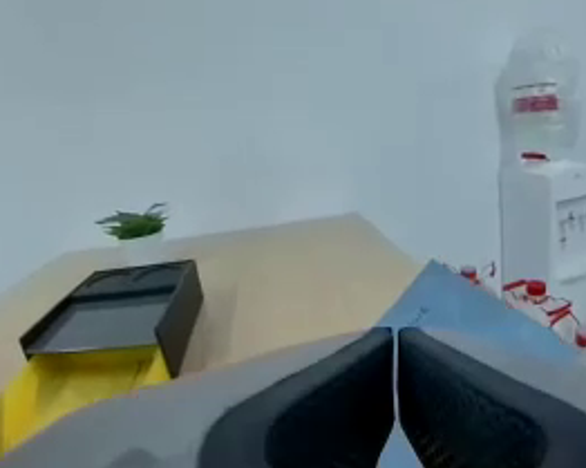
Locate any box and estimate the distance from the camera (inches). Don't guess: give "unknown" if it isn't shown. (117, 316), 20 inches
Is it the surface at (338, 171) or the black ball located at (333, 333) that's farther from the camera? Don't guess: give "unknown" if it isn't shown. unknown
